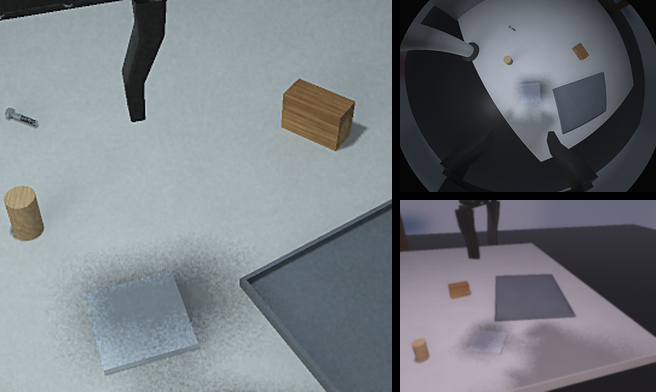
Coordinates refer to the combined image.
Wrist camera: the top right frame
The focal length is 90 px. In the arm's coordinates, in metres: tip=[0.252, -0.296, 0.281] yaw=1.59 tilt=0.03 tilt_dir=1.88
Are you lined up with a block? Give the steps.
Block: pixel (580, 51)
Spot straight below the gripper: (523, 98)
Gap right in the image ≈ 0.224 m
Gap up in the image ≈ 0.204 m
Image right, in the arm's axes = (cos(yaw), sin(yaw)) = (cos(1.59), sin(1.59)) = (-0.019, 1.000)
Image up, in the arm's axes = (-sin(yaw), cos(yaw)) = (-1.000, -0.019)
Move = gap right × image right + gap up × image up = 0.224 × (-0.019, 1.000) + 0.204 × (-1.000, -0.019) = (-0.208, 0.220) m
Target = tip + move = (0.252, -0.296) + (-0.208, 0.220) = (0.044, -0.076) m
Length of the move = √((-0.208)² + 0.220²) = 0.303 m
Lined up (within 0.02 m)? 0.303 ≥ 0.02, so no
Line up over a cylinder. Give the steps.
Cylinder: pixel (508, 60)
Spot straight below the gripper: (523, 98)
Gap right in the image ≈ -0.054 m
Gap up in the image ≈ 0.139 m
Image right, in the arm's axes = (cos(yaw), sin(yaw)) = (cos(1.59), sin(1.59)) = (-0.019, 1.000)
Image up, in the arm's axes = (-sin(yaw), cos(yaw)) = (-1.000, -0.019)
Move = gap right × image right + gap up × image up = -0.054 × (-0.019, 1.000) + 0.139 × (-1.000, -0.019) = (-0.138, -0.057) m
Target = tip + move = (0.252, -0.296) + (-0.138, -0.057) = (0.114, -0.353) m
Length of the move = √((-0.138)² + (-0.057)²) = 0.149 m
Lined up to begin with (within 0.02 m)? 0.149 ≥ 0.02, so no
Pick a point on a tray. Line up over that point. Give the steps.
Tray: pixel (580, 101)
Spot straight below the gripper: (523, 98)
Gap right in the image ≈ 0.268 m
Gap up in the image ≈ -0.013 m
Image right, in the arm's axes = (cos(yaw), sin(yaw)) = (cos(1.59), sin(1.59)) = (-0.019, 1.000)
Image up, in the arm's axes = (-sin(yaw), cos(yaw)) = (-1.000, -0.019)
Move = gap right × image right + gap up × image up = 0.268 × (-0.019, 1.000) + (-0.013) × (-1.000, -0.019) = (0.008, 0.268) m
Target = tip + move = (0.252, -0.296) + (0.008, 0.268) = (0.260, -0.028) m
Length of the move = √(0.008² + 0.268²) = 0.268 m
Lined up to begin with (within 0.02 m)? 0.268 ≥ 0.02, so no
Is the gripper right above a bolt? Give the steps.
Bolt: pixel (511, 28)
Spot straight below the gripper: (523, 98)
Gap right in the image ≈ -0.058 m
Gap up in the image ≈ 0.295 m
Image right, in the arm's axes = (cos(yaw), sin(yaw)) = (cos(1.59), sin(1.59)) = (-0.019, 1.000)
Image up, in the arm's axes = (-sin(yaw), cos(yaw)) = (-1.000, -0.019)
Move = gap right × image right + gap up × image up = -0.058 × (-0.019, 1.000) + 0.295 × (-1.000, -0.019) = (-0.294, -0.064) m
Target = tip + move = (0.252, -0.296) + (-0.294, -0.064) = (-0.042, -0.360) m
Length of the move = √((-0.294)² + (-0.064)²) = 0.301 m
Lined up (within 0.02 m)? 0.301 ≥ 0.02, so no
